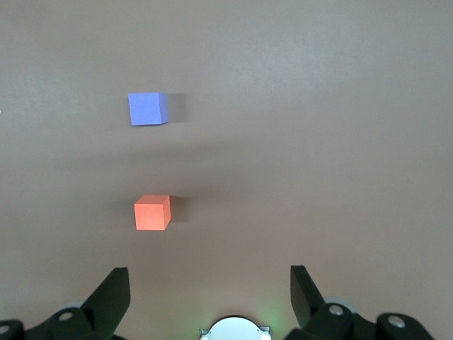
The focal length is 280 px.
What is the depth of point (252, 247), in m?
0.67
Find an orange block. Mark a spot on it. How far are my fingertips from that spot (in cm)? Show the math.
Where the fingertips would meet: pixel (210, 270), depth: about 16.4 cm
Orange block: pixel (153, 216), depth: about 58.8 cm
Forward = object depth - fingertip depth = 58.8 - 16.4 = 42.4 cm
Right of the fingertips: about -15.0 cm
Down from the fingertips: about 3.7 cm
Distance = sqrt(forward^2 + right^2 + down^2) = sqrt(42.4^2 + (-15.0)^2 + 3.7^2) = 45.1 cm
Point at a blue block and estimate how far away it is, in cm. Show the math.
Position in the image: (148, 108)
Edge pixels: (147, 92), (148, 124)
Size in the image = sqrt((148 - 147)^2 + (124 - 92)^2) = 32 px
True size: about 5.9 cm
Distance from the camera = focal length * true size / size in the image = 280 * 5.9 / 32 = 51.6 cm
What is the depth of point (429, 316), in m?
0.70
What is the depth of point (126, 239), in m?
0.67
